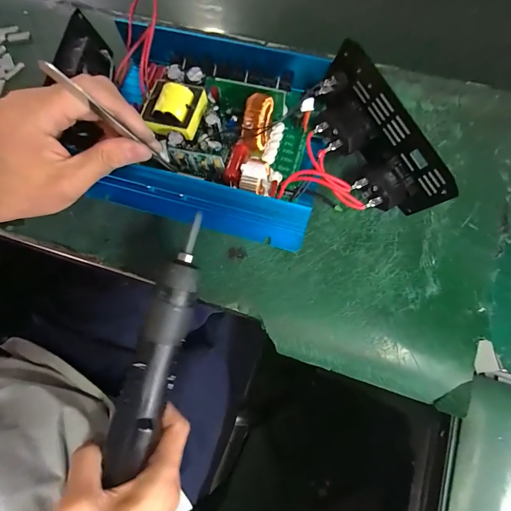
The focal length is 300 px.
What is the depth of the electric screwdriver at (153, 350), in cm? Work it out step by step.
Edge pixels: (196, 215), (124, 483)
Physical size across the line of sight ≈ 21.5 cm
Size in the image = √((196 − 124)² + (483 − 215)²) = 278 px
Depth = focal length × physical size ÷ size in the image = 300 × 21.5 ÷ 278 = 23.2 cm
